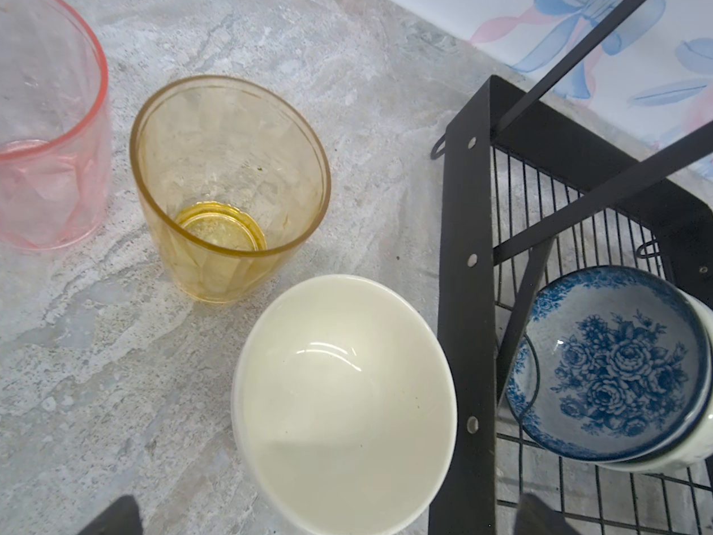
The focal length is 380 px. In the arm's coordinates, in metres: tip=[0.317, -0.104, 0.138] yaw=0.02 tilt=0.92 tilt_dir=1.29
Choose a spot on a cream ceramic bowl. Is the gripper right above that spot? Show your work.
Cream ceramic bowl: at (342, 393)
Spot straight below the gripper: (264, 499)
Error right in the image: about 0.058 m
Error up in the image: about 0.050 m
Image right, in the arm's axes = (cos(yaw), sin(yaw)) = (cos(0.02), sin(0.02)) = (1.000, 0.020)
Image up, in the arm's axes = (-sin(yaw), cos(yaw)) = (-0.020, 1.000)
Move = error right * image right + error up * image up = 0.058 * (1.000, 0.020) + 0.050 * (-0.020, 1.000) = (0.057, 0.051) m
Goal = tip + move = (0.317, -0.104) + (0.057, 0.051) = (0.374, -0.053) m
Length of the move = sqrt(0.057^2 + 0.051^2) = 0.076 m
Lined up (within 0.02 m)? 0.076 >= 0.02, so no
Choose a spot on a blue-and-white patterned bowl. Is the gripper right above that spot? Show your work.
Blue-and-white patterned bowl: at (610, 376)
Spot straight below the gripper: (264, 499)
Error right in the image: about 0.239 m
Error up in the image: about 0.062 m
Image right, in the arm's axes = (cos(yaw), sin(yaw)) = (cos(0.02), sin(0.02)) = (1.000, 0.020)
Image up, in the arm's axes = (-sin(yaw), cos(yaw)) = (-0.020, 1.000)
Move = error right * image right + error up * image up = 0.239 * (1.000, 0.020) + 0.062 * (-0.020, 1.000) = (0.238, 0.067) m
Goal = tip + move = (0.317, -0.104) + (0.238, 0.067) = (0.555, -0.037) m
Length of the move = sqrt(0.238^2 + 0.067^2) = 0.247 m
Lined up (within 0.02 m)? 0.247 >= 0.02, so no
